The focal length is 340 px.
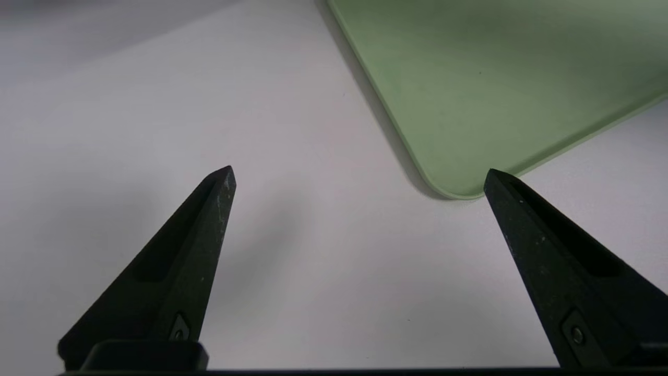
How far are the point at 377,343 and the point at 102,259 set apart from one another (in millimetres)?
200

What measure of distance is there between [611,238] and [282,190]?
0.258m

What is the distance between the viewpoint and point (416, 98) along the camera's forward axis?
0.862ft

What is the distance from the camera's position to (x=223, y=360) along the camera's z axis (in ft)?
0.746

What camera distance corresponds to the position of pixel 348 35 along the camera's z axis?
26.1cm

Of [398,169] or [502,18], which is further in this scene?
[502,18]

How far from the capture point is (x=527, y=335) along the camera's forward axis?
0.801ft

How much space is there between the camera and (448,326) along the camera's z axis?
24.1 cm

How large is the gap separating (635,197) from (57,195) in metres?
0.438

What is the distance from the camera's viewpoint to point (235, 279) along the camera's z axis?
0.236 meters

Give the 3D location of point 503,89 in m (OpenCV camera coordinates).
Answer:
(0.137, -0.082, 0.270)

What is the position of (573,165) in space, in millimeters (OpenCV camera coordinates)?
(192, -20, 267)

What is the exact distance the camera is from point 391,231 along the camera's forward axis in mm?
249

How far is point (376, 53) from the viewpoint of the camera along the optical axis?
0.267 meters

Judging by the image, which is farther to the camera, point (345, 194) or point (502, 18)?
point (502, 18)

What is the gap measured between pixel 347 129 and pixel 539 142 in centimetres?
15.3

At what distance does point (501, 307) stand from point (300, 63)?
239 mm

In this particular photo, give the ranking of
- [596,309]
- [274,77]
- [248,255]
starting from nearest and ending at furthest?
1. [596,309]
2. [248,255]
3. [274,77]

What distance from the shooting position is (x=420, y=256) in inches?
9.74

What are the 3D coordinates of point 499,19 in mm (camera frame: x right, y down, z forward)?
(139, -143, 279)

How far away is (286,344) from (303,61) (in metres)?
0.211

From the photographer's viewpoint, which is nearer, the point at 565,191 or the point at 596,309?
the point at 596,309

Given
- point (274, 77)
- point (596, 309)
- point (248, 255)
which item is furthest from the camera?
point (274, 77)
